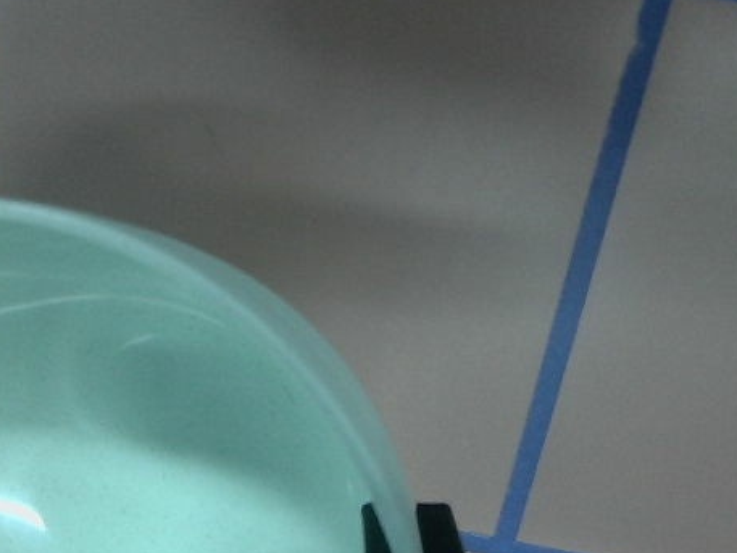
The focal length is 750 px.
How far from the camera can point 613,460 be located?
0.301m

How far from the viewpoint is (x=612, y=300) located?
283 mm

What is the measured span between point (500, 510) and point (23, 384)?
0.682 ft

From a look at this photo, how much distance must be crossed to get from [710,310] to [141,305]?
0.214 m

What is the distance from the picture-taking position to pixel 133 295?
16.3 centimetres

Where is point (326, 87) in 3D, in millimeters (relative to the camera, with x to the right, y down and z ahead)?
(-15, -67, 264)

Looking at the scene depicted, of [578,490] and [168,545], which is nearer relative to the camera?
[168,545]

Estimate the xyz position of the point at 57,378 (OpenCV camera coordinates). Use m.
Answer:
(-0.070, 0.023, 0.167)

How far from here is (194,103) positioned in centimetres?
26.7

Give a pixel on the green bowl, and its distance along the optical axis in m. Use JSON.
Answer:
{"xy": [70, 489], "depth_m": 0.169}

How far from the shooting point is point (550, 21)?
256mm

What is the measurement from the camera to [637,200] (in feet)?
0.892

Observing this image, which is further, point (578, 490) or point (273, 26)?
point (578, 490)

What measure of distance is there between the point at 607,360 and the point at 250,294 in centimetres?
17.0

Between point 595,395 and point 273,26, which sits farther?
point 595,395

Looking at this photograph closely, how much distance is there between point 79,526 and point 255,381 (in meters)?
0.053

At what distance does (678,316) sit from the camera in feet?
0.931

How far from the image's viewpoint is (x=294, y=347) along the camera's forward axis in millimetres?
177
